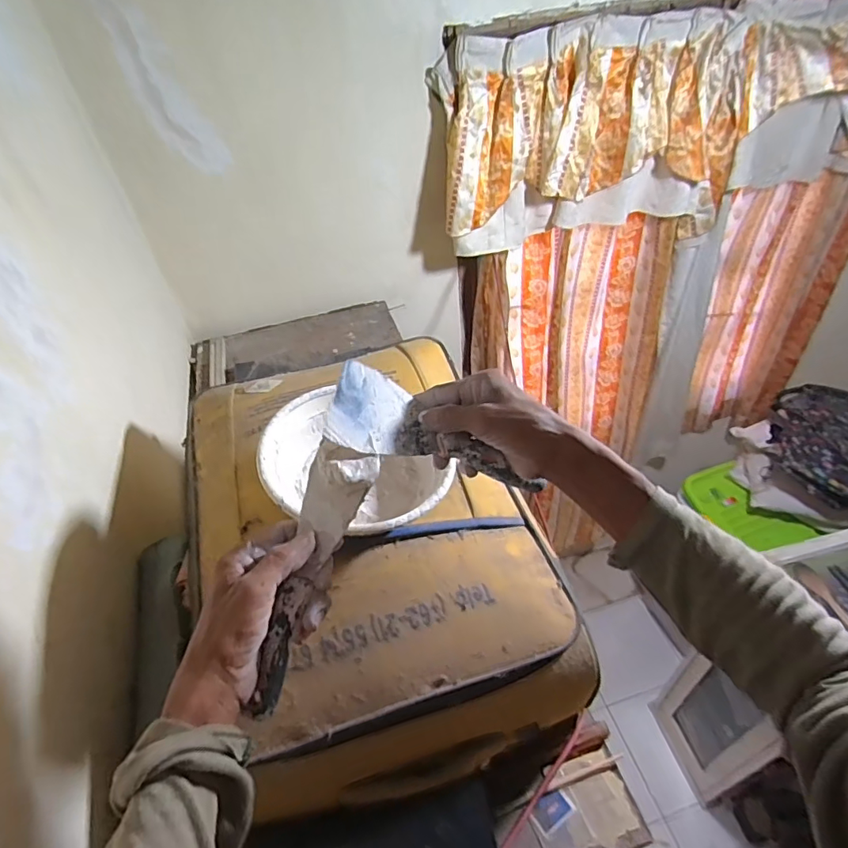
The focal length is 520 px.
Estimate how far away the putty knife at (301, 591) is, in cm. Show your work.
Edge pixels: (352, 448), (250, 715)
Actual span across the view ≈ 20.9 cm
Apparent span = √((352 - 250)² + (715 - 448)²) = 286 px
Distance = focal length · actual span / apparent span = 520 · 20.9 / 286 = 38.0 cm
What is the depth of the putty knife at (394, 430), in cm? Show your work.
Edge pixels: (335, 393), (545, 486)
Actual span across the view ≈ 19.5 cm
Apparent span = √((545 - 335)² + (486 - 393)²) = 230 px
Distance = focal length · actual span / apparent span = 520 · 19.5 / 230 = 44.1 cm
